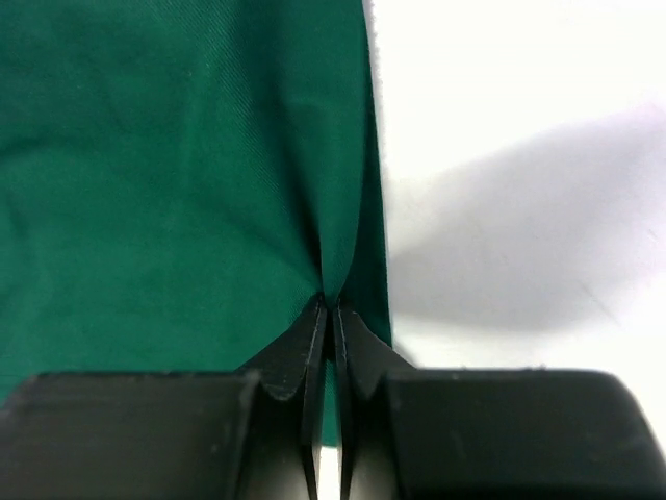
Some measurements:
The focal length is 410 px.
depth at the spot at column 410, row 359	15.7 centimetres
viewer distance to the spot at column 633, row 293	12.7 centimetres
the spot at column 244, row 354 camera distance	17.0 centimetres
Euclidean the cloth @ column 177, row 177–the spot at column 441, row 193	9.0 centimetres
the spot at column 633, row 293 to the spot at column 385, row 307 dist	7.8 centimetres
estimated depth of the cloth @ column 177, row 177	14.2 centimetres
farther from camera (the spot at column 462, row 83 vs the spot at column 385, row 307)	the spot at column 385, row 307
